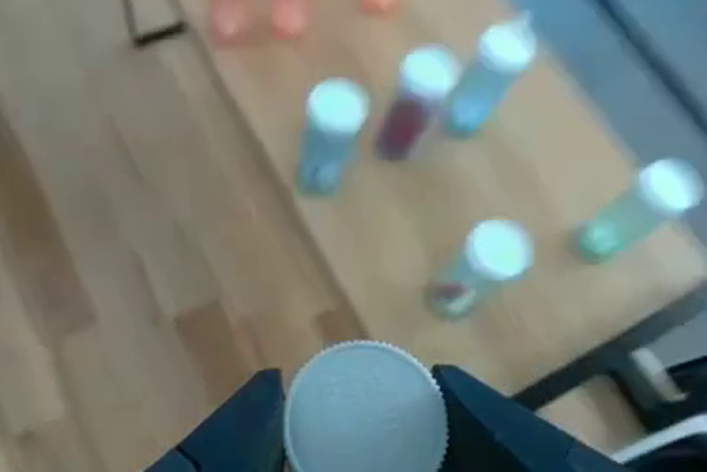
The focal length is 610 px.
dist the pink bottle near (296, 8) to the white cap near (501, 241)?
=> around 18.0 centimetres
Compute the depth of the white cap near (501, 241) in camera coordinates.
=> around 25.5 centimetres
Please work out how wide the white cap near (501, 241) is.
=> around 2.9 centimetres
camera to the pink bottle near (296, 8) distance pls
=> around 33.6 centimetres
